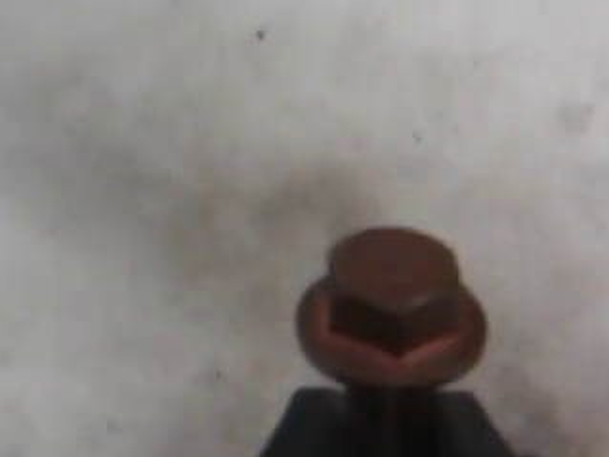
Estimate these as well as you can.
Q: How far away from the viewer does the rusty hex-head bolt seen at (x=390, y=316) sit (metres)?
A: about 0.090 m
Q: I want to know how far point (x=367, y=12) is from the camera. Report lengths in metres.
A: about 0.148 m
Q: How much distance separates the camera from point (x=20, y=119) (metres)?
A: about 0.133 m
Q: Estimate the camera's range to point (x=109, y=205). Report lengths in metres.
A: about 0.139 m
